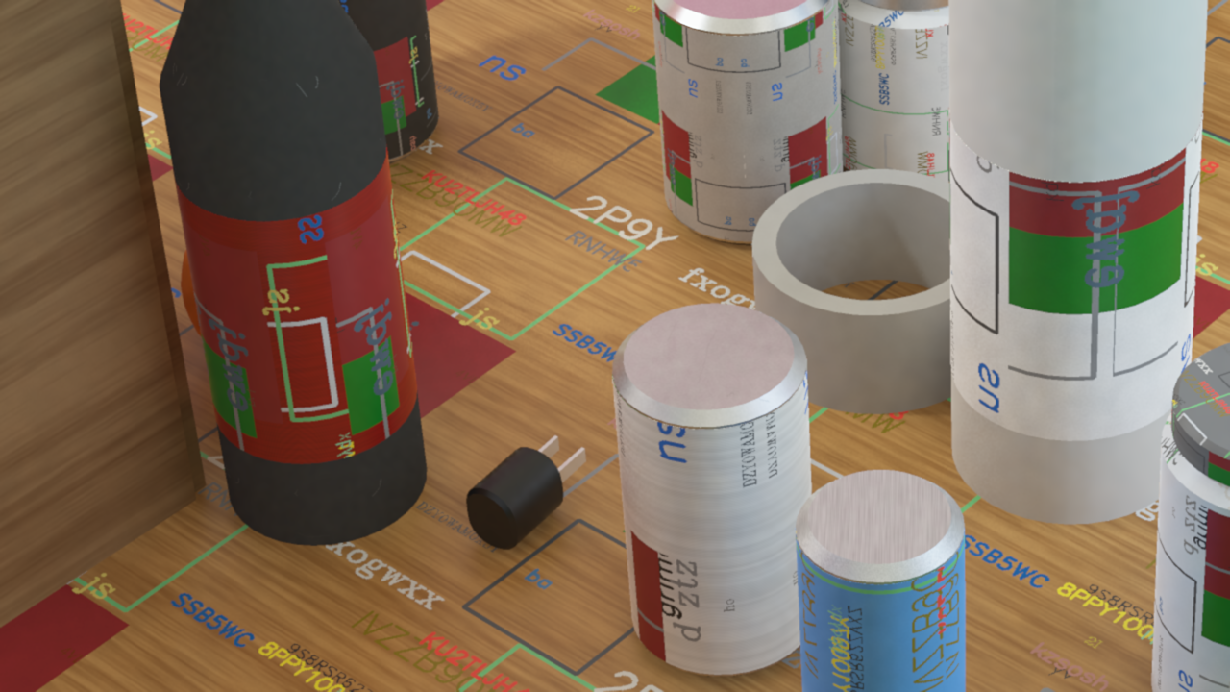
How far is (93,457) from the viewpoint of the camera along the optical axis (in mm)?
1309

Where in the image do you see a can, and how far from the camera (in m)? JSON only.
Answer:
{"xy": [713, 485], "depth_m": 1.205}

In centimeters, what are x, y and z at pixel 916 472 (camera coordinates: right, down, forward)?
(11.3, 4.7, 134.5)

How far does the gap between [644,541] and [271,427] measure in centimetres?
15.4

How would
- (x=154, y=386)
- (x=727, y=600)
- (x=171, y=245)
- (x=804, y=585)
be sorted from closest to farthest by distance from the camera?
(x=804, y=585) → (x=727, y=600) → (x=154, y=386) → (x=171, y=245)

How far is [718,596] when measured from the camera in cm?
123.6

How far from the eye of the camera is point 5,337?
1.251 meters

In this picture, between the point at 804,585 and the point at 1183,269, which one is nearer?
the point at 804,585

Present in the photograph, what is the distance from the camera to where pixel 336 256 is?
125.7 cm

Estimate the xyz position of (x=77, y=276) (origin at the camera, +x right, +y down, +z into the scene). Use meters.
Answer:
(-0.190, -0.025, 1.264)

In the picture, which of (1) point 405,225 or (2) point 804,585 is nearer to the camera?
(2) point 804,585

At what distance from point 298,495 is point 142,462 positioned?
0.061m

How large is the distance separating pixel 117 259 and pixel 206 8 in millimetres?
111

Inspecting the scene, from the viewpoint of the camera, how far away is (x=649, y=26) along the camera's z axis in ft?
5.236

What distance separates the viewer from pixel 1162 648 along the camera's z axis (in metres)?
1.211

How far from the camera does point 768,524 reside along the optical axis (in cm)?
122.2

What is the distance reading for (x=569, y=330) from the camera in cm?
142.7

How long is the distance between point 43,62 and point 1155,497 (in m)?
0.436
